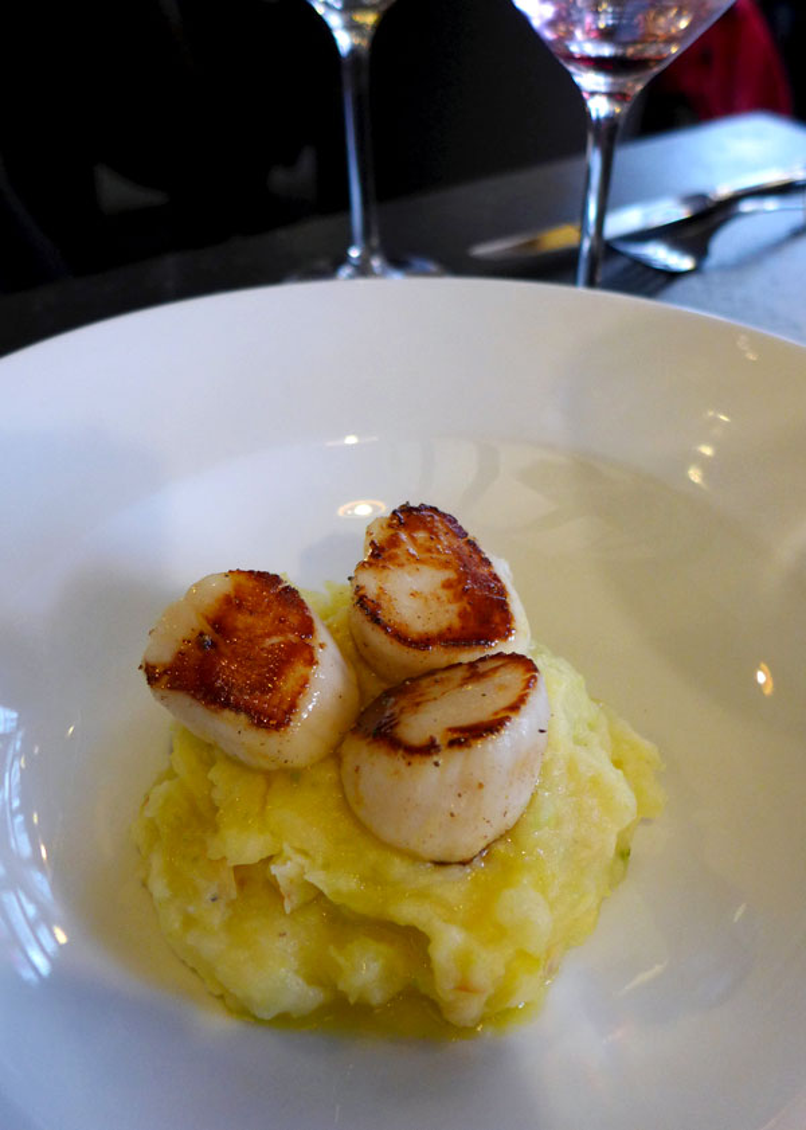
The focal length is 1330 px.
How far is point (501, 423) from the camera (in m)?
0.37
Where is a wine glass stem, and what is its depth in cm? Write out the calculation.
Location: (359, 147)
Edge pixels: (353, 34), (364, 262)
Apparent size = √((364 − 353)² + (262 − 34)²) = 228 px
Physical size ≈ 8.7 cm
Depth = focal length × physical size / apparent size = 1330 × 8.7 / 228 = 50.7 cm
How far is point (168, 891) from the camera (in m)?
0.28
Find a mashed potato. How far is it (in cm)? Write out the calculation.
Location: (376, 899)
Edge pixels: (155, 903), (658, 810)
Apparent size = √((658 − 155)² + (903 − 810)²) = 512 px
Physical size ≈ 10.5 cm
Depth = focal length × physical size / apparent size = 1330 × 10.5 / 512 = 27.3 cm
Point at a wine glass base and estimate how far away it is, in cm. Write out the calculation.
Location: (368, 269)
Edge pixels: (289, 276), (442, 268)
Apparent size = √((442 − 289)² + (276 − 268)²) = 153 px
Physical size ≈ 6.1 cm
Depth = focal length × physical size / apparent size = 1330 × 6.1 / 153 = 53.0 cm
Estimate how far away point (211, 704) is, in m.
0.27
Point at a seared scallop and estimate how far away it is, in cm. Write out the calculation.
Location: (253, 669)
Edge pixels: (169, 607), (341, 736)
Apparent size = √((341 − 169)² + (736 − 607)²) = 215 px
Physical size ≈ 4.5 cm
Depth = focal length × physical size / apparent size = 1330 × 4.5 / 215 = 27.8 cm
